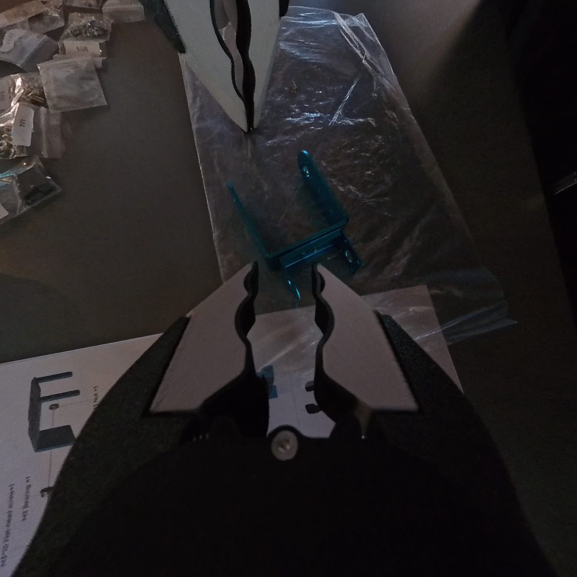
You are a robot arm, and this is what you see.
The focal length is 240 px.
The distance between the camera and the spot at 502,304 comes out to 16.0 centimeters.
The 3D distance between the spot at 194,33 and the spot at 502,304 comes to 24.0 centimeters.
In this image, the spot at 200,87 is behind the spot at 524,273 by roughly 3.7 centimeters.
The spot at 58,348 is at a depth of 15.0 centimeters.
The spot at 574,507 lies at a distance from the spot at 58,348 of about 31.1 centimeters.
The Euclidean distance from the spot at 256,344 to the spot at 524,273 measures 18.7 centimeters.
